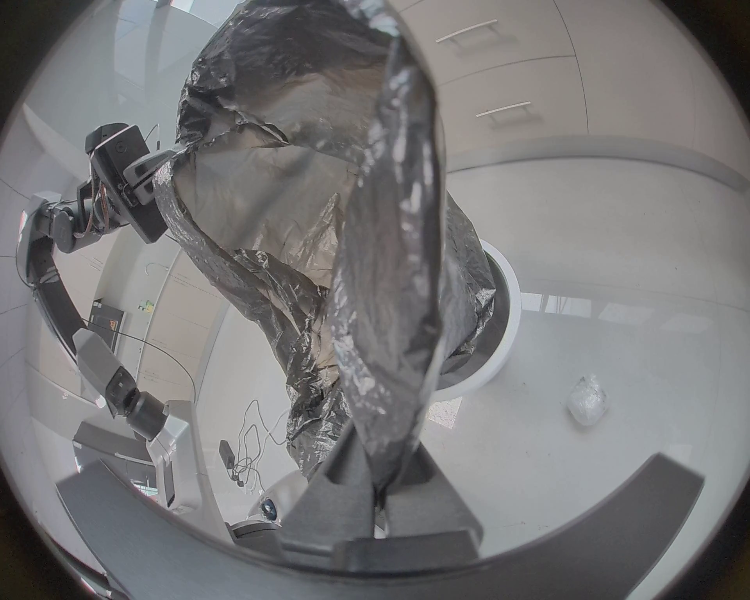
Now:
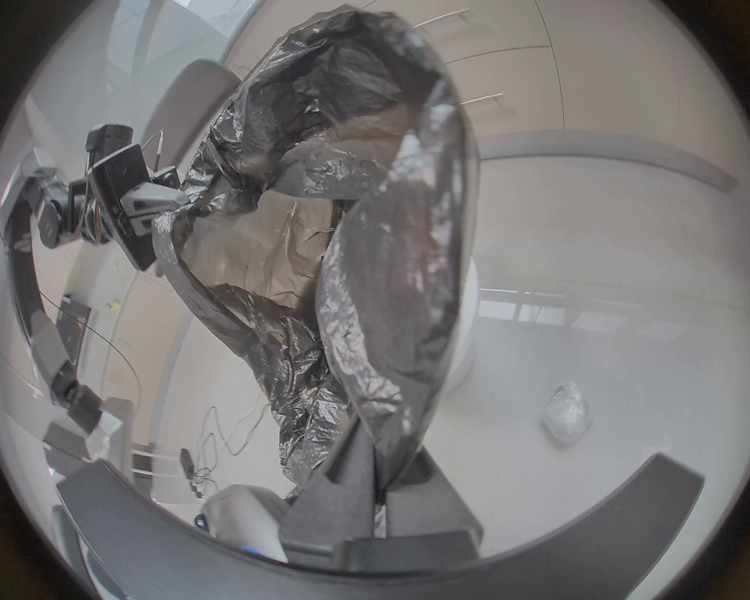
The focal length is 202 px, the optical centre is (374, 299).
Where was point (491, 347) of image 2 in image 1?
[524, 341]
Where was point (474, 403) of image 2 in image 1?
[509, 391]
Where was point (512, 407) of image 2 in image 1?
[542, 394]
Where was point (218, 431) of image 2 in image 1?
[261, 421]
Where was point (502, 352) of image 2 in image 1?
[534, 346]
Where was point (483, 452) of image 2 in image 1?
[516, 433]
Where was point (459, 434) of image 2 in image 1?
[496, 418]
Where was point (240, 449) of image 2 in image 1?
[285, 437]
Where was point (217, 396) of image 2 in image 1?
[258, 389]
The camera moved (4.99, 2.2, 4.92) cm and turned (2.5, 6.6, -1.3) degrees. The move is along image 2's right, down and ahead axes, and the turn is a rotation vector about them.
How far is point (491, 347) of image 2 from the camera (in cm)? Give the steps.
Match in image 1: (524, 341)
Lens distortion: too large to triangulate
Depth by eye ≈ 33.0 cm
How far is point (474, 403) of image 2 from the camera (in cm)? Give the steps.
Match in image 1: (509, 391)
Lens distortion: too large to triangulate
Depth by eye ≈ 30.3 cm
